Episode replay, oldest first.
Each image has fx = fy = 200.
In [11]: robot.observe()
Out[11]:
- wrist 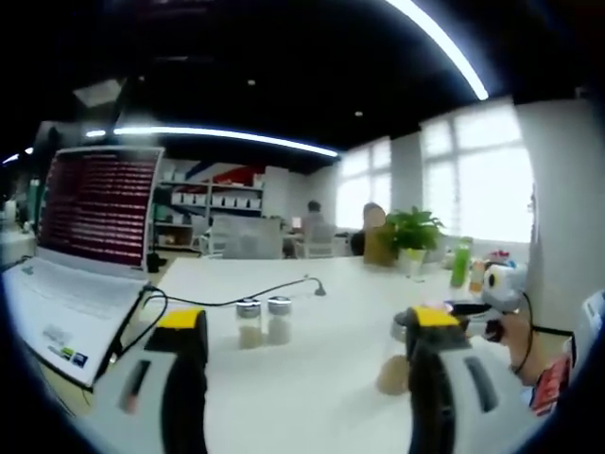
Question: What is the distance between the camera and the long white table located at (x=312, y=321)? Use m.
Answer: 0.44 metres

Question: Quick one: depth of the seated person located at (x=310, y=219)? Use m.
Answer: 2.89 metres

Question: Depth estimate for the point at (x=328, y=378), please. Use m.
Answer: 0.24 metres

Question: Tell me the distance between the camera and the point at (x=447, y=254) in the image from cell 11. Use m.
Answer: 1.05 metres

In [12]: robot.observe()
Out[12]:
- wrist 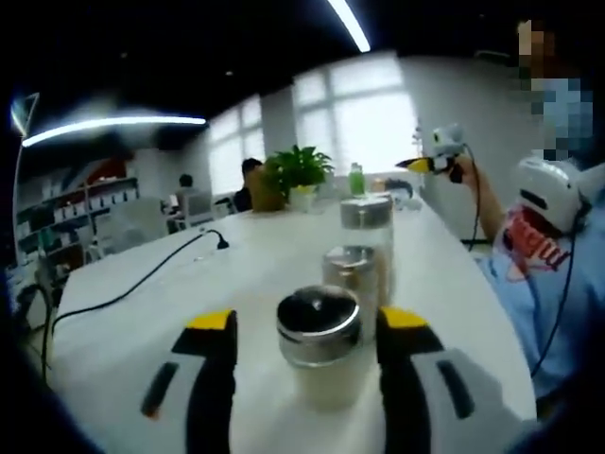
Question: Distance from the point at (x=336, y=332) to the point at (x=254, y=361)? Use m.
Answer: 0.12 metres

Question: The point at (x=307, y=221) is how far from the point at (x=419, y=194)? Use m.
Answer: 1.99 metres

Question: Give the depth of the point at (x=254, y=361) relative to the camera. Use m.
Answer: 0.15 metres

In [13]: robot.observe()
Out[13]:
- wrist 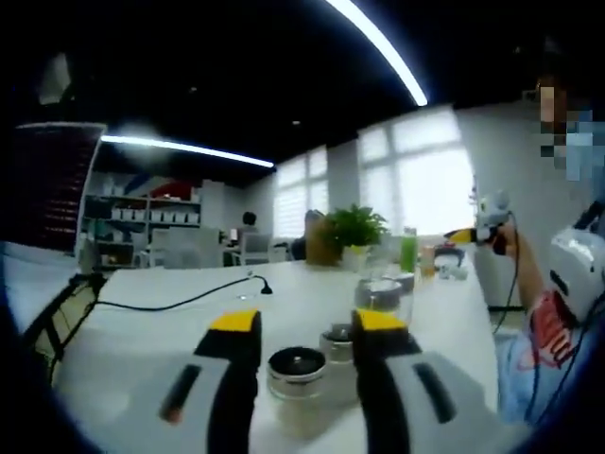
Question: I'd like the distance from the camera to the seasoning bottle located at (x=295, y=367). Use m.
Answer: 0.11 metres

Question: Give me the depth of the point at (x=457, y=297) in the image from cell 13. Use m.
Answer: 0.40 metres

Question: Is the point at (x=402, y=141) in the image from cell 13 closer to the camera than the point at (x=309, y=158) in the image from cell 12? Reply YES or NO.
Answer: NO

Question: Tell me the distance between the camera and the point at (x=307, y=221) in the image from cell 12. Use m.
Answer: 0.75 metres

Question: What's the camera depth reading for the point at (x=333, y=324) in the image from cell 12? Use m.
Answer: 0.08 metres

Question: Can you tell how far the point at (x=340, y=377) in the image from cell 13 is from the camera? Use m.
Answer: 0.14 metres

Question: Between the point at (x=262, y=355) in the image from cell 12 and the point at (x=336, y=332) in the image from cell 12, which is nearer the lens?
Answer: The point at (x=336, y=332) in the image from cell 12

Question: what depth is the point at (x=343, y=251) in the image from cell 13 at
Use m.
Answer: 1.09 metres

